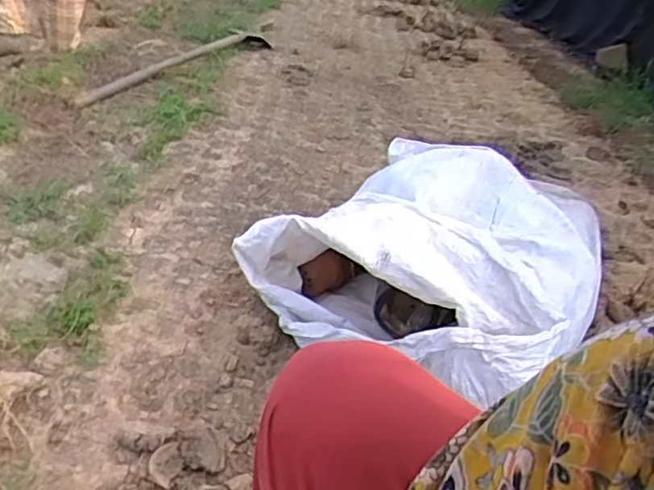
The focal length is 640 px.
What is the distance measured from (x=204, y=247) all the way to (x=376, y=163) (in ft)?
2.635

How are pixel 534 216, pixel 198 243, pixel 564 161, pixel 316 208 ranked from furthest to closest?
pixel 564 161
pixel 316 208
pixel 198 243
pixel 534 216

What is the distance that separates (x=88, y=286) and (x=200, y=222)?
0.376m

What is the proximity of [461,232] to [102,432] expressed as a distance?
636 mm

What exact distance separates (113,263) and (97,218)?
0.181 m

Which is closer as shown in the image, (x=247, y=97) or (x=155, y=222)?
(x=155, y=222)

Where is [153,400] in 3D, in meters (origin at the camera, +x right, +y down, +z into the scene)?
(-0.274, 0.245, 1.017)

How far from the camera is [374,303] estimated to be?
1.164 m

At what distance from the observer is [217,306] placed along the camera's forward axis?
1245mm

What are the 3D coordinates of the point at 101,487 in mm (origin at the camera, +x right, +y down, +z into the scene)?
(-303, 326, 864)

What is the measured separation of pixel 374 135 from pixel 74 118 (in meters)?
0.982

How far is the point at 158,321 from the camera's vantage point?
117.7cm

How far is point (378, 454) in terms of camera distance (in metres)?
0.405

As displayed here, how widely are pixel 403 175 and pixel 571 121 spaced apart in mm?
1734

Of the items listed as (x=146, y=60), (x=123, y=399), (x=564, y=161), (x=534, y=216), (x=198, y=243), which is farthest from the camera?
(x=146, y=60)

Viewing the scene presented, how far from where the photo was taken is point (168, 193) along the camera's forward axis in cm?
164.3

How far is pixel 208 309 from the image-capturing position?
4.032 ft

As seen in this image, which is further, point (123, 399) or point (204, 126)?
point (204, 126)

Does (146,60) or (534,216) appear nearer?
(534,216)

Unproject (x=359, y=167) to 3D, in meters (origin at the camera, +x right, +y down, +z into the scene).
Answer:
(0.101, -0.241, 1.998)

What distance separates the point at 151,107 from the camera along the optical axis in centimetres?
209.8

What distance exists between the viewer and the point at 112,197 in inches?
61.65

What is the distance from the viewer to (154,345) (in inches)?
44.24
